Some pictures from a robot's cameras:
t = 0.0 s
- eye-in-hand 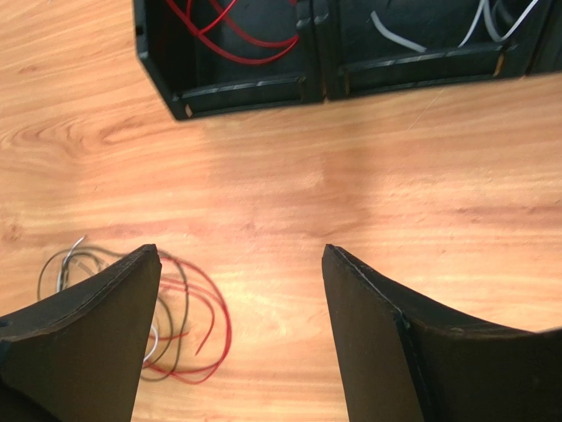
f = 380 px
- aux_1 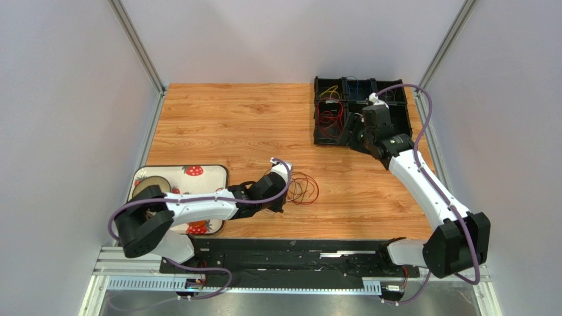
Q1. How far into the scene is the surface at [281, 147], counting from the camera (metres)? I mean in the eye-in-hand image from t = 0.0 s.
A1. 0.315m

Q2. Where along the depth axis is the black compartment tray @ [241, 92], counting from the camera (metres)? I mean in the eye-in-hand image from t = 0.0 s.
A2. 0.274m

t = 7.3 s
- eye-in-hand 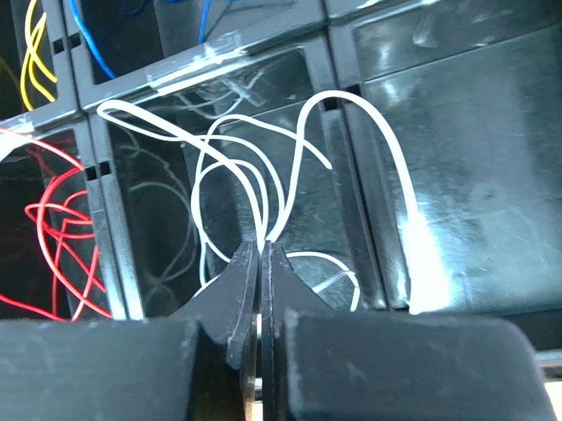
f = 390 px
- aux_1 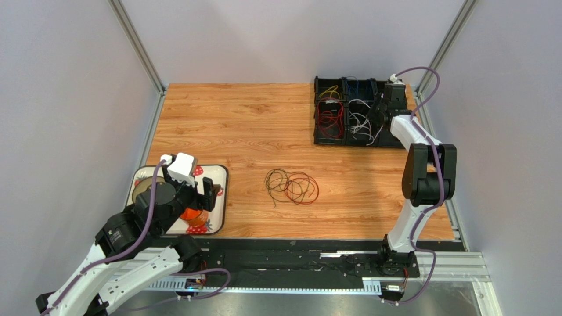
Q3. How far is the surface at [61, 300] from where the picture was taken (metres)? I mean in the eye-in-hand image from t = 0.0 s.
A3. 0.086m

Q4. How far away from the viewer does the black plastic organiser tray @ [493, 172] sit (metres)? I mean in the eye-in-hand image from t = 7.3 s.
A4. 0.215m

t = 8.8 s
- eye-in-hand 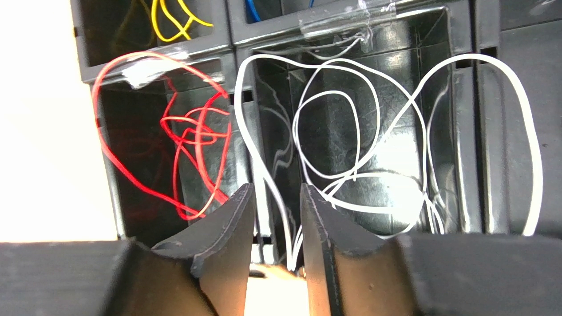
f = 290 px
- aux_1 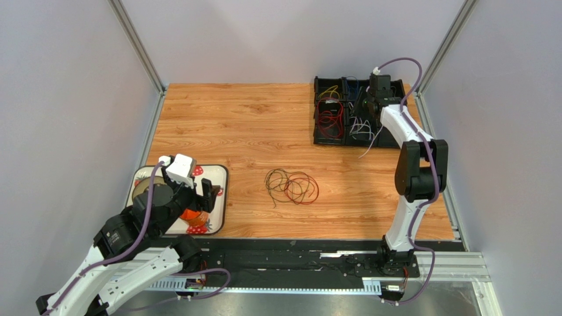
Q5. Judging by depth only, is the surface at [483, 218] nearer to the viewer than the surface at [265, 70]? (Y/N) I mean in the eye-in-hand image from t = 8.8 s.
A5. Y

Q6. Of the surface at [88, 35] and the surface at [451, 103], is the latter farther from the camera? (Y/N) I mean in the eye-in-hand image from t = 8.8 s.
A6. N

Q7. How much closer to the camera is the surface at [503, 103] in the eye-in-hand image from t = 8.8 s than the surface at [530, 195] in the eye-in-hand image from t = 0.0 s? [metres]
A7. 0.148m

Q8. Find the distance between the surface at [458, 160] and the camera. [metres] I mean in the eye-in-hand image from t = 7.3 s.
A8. 0.219m

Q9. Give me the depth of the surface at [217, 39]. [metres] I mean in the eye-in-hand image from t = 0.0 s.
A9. 0.314m

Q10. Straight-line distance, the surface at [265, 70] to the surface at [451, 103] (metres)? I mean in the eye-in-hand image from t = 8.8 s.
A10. 0.106m

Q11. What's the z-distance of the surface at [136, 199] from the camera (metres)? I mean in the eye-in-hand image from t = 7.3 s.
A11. 0.197m

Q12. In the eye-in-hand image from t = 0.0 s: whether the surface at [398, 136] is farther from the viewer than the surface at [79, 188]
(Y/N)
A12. N

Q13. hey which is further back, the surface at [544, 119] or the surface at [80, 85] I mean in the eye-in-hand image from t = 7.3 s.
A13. the surface at [544, 119]

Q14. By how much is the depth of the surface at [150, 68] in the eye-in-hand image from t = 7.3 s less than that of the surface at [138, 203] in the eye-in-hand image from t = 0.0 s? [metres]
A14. 0.180m

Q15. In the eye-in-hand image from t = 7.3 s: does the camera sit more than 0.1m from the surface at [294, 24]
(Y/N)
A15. Y

